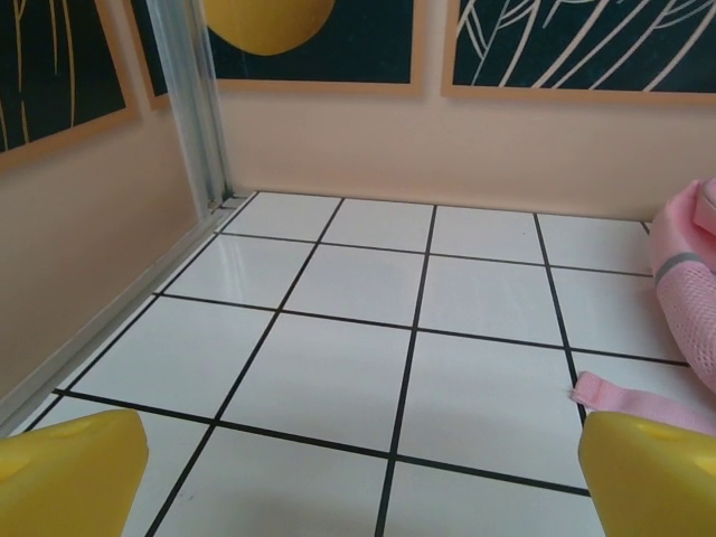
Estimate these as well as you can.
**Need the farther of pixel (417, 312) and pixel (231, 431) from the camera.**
Pixel (417, 312) is more distant.

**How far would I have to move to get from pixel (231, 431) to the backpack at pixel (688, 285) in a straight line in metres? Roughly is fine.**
The distance is about 0.28 m.

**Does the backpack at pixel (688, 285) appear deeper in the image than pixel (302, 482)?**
yes

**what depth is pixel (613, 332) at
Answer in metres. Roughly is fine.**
Approximately 0.30 m.

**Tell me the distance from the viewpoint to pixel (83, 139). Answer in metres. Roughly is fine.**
Depth: 0.36 m.

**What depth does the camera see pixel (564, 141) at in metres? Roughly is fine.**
0.43 m.

